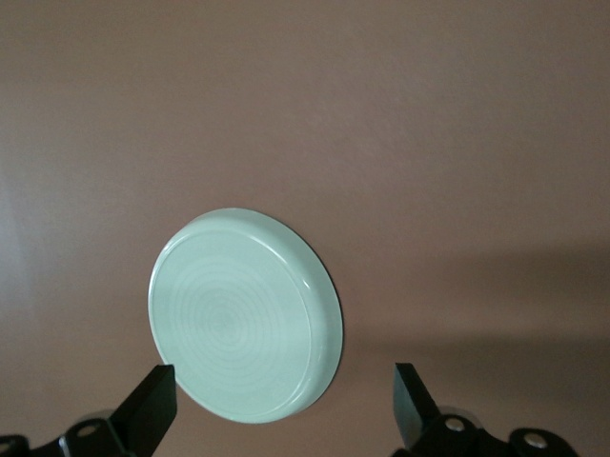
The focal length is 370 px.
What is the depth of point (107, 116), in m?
0.337
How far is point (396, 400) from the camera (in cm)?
14.4
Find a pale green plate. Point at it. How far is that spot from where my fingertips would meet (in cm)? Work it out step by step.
Where the fingertips would meet: at (284, 372), depth ≈ 16.4 cm
Pale green plate: at (244, 311), depth ≈ 28.2 cm
Ahead = object depth - fingertip depth = 28.2 - 16.4 = 11.8 cm
Right of the fingertips ≈ -3.8 cm
Down from the fingertips ≈ -0.2 cm
Distance = sqrt(ahead^2 + right^2 + down^2) = sqrt(11.8^2 + (-3.8)^2 + (-0.2)^2) = 12.4 cm
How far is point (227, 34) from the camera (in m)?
0.279
